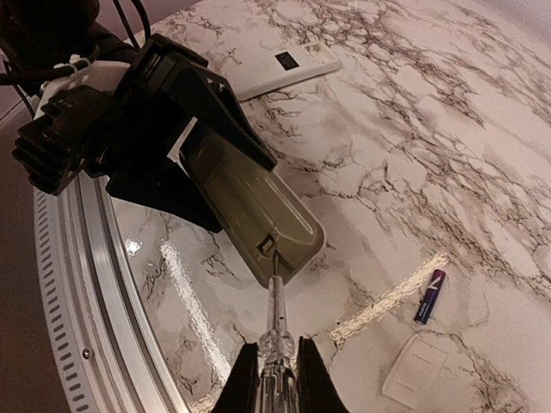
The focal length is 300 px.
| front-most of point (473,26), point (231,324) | Point (231,324). |
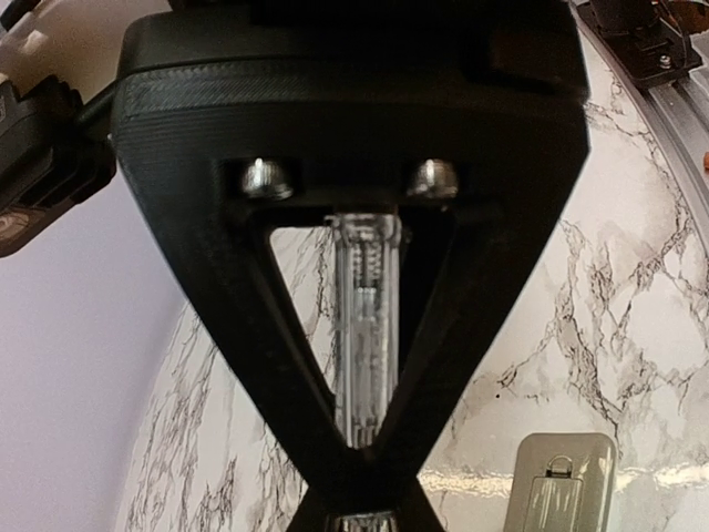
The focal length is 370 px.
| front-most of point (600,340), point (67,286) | Point (600,340). |
